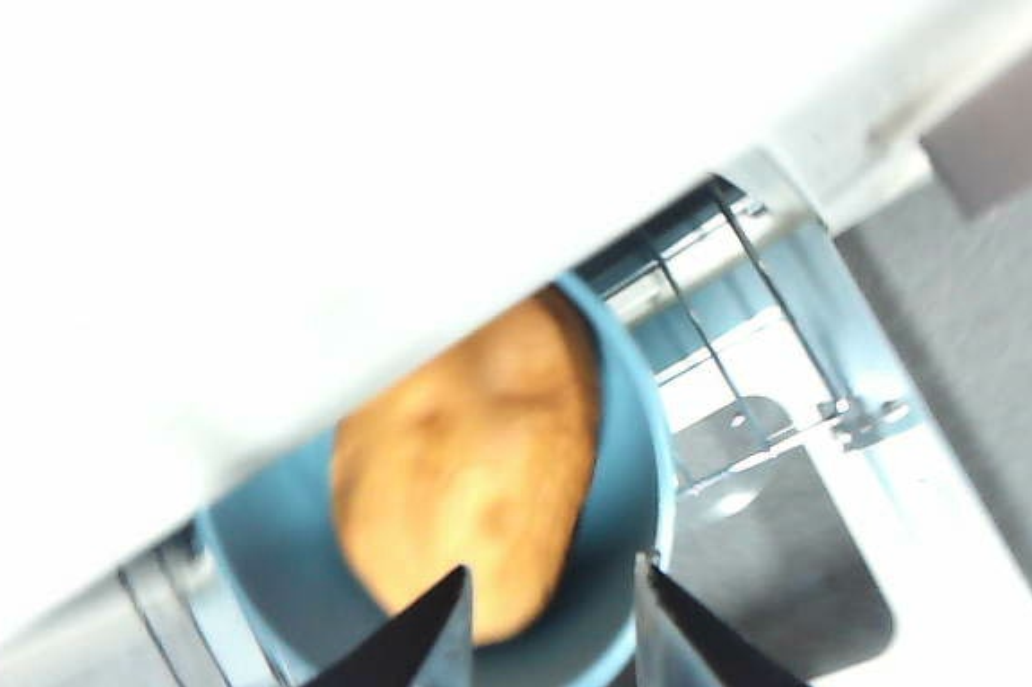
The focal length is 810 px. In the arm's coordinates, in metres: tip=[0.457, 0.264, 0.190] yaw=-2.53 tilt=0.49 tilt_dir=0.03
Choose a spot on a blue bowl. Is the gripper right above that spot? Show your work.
Blue bowl: at (629, 469)
Spot straight below the gripper: (647, 527)
Error right in the picture ≈ -0.008 m
Error up in the picture ≈ 0.012 m
Picture right, in the arm's axes = (cos(yaw), sin(yaw)) = (cos(-2.53), sin(-2.53)) = (-0.819, -0.574)
Picture up, in the arm's axes = (-sin(yaw), cos(yaw)) = (0.574, -0.819)
Move = error right · picture right + error up · picture up = -0.008 · (-0.819, -0.574) + 0.012 · (0.574, -0.819) = (0.013, -0.005) m
New position = tip + move = (0.457, 0.264) + (0.013, -0.005) = (0.470, 0.259) m
Length of the move = √(0.013² + (-0.005)²) = 0.014 m
Lined up (within 0.02 m)? 0.014 < 0.02, so yes
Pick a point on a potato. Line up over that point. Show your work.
Potato: at (469, 483)
Spot straight below the gripper: (647, 527)
Error right in the picture ≈ -0.033 m
Error up in the picture ≈ 0.010 m
Picture right, in the arm's axes = (cos(yaw), sin(yaw)) = (cos(-2.53), sin(-2.53)) = (-0.819, -0.574)
Picture up, in the arm's axes = (-sin(yaw), cos(yaw)) = (0.574, -0.819)
Move = error right · picture right + error up · picture up = -0.033 · (-0.819, -0.574) + 0.010 · (0.574, -0.819) = (0.033, 0.011) m
New position = tip + move = (0.457, 0.264) + (0.033, 0.011) = (0.490, 0.275) m
Length of the move = √(0.033² + 0.011²) = 0.035 m
Lined up before the move (within 0.02 m)? 0.035 ≥ 0.02, so no
